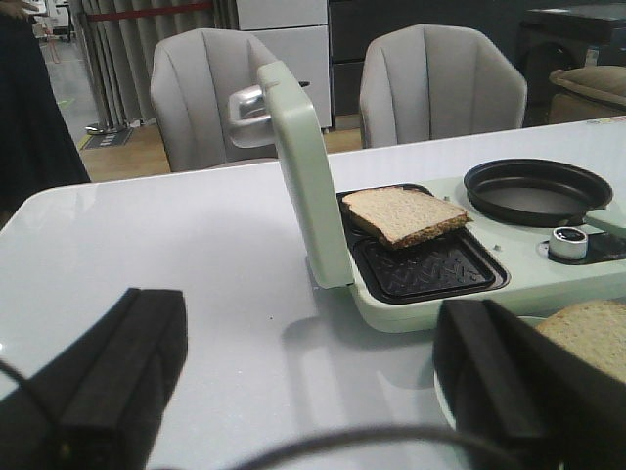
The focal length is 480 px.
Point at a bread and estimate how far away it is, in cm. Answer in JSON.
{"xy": [403, 217], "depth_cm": 54.3}
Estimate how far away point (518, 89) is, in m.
1.323
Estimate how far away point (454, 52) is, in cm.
139.7
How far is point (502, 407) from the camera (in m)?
0.077
